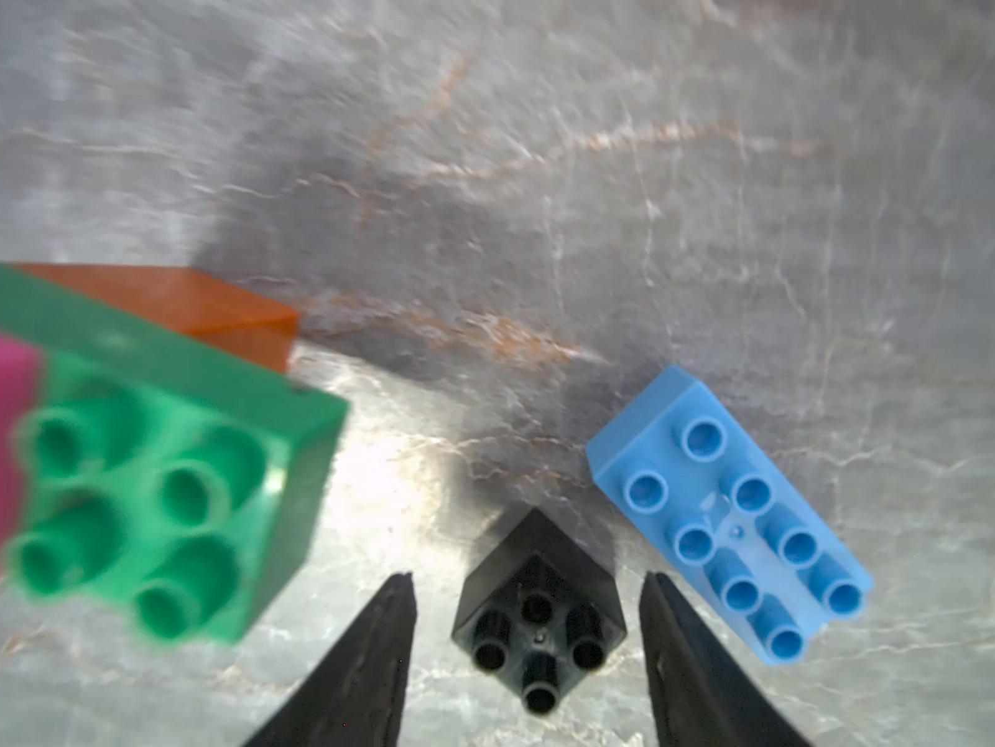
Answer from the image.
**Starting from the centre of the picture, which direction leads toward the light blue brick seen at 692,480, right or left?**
right

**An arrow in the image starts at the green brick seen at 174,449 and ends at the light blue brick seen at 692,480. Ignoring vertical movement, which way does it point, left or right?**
right

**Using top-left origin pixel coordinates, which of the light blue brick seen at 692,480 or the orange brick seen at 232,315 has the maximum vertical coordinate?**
the light blue brick

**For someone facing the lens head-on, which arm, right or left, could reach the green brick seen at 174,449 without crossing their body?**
right

